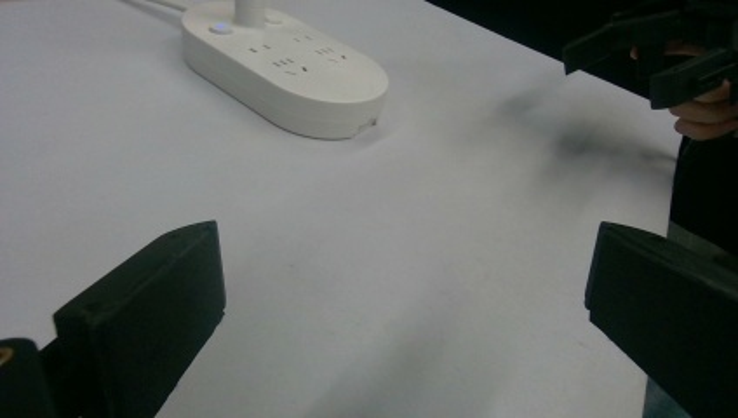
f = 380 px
nearer to lens (the spot at (408, 107) / the spot at (169, 213))	The spot at (169, 213)
nearer to lens (the spot at (585, 370) / the spot at (557, 202))	The spot at (585, 370)
nearer to lens (the spot at (547, 368) / the spot at (326, 51))	The spot at (547, 368)
camera-to-spot at (604, 89) distance	48cm
direct distance the spot at (169, 213)–the spot at (604, 89)	52cm
Distance (the spot at (408, 107), the spot at (326, 51))	8cm
